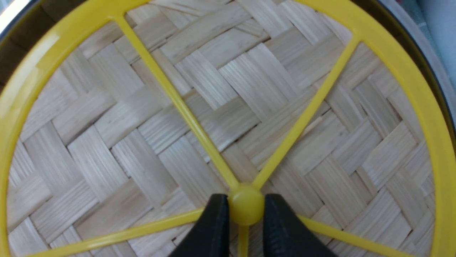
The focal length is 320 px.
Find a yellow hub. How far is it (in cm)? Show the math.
Location: (246, 209)
Endpoints: (244, 183), (249, 225)
Apparent size = √((249 - 244)² + (225 - 183)²) = 42 px
Real size ≈ 1.6 cm
Depth = focal length · real size / apparent size = 320 · 1.6 / 42 = 12.2 cm
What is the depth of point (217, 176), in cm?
13.0
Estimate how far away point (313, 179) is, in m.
0.14
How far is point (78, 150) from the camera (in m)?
0.13
